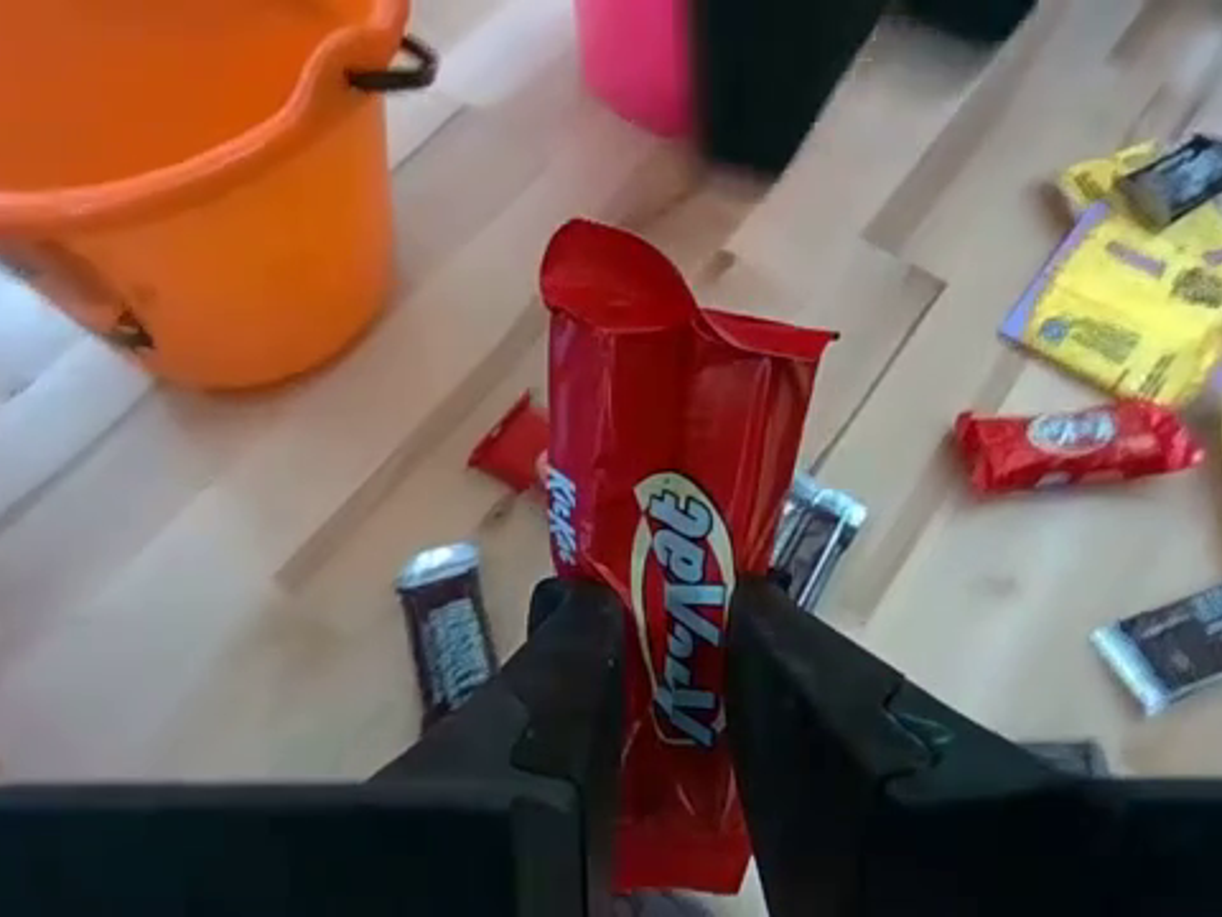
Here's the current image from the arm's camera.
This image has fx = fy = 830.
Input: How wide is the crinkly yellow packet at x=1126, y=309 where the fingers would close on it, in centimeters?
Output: 7.6 cm.
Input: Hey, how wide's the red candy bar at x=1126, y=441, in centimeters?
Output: 2.6 cm.
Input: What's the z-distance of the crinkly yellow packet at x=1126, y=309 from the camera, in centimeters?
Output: 33.8 cm.
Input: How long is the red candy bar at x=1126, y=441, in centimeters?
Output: 8.6 cm.
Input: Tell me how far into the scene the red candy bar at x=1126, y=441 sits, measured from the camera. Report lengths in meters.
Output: 0.304 m.
